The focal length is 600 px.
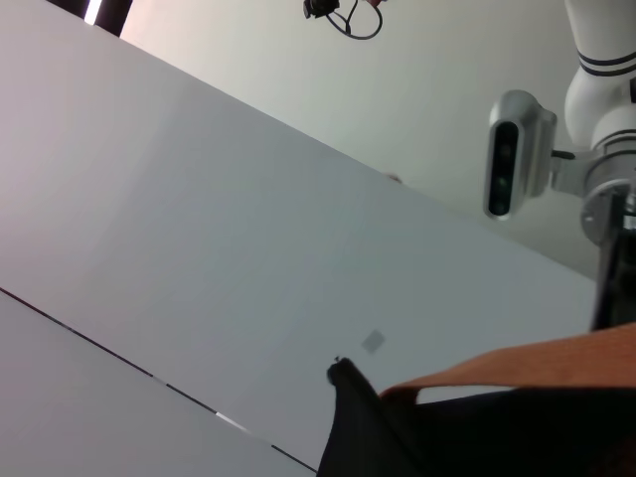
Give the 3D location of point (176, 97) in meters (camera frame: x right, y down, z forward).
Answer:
(-0.185, -0.197, 0.833)

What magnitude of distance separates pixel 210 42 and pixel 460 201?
857 mm

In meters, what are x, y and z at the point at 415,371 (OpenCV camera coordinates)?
(0.136, 0.169, 0.791)

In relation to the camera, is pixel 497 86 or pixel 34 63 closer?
pixel 34 63

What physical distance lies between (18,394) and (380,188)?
1.700 ft

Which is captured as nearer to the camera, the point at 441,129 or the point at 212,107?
the point at 212,107

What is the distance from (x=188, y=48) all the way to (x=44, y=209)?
1078 millimetres

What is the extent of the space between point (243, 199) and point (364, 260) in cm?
18.3

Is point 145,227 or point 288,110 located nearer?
point 145,227

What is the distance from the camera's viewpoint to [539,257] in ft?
2.552

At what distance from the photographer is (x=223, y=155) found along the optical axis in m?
0.824

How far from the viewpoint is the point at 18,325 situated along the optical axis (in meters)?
0.827

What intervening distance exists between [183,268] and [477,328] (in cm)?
39.9

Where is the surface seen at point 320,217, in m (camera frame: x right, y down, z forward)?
(0.012, -0.033, 0.808)

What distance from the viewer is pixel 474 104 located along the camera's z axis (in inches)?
64.71

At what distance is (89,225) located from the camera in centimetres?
84.7

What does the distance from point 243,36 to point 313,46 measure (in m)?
0.207

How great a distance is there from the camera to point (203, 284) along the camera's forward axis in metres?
0.828

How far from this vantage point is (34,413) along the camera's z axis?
2.401 feet

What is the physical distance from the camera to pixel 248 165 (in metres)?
0.820

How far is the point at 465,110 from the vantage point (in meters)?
1.649
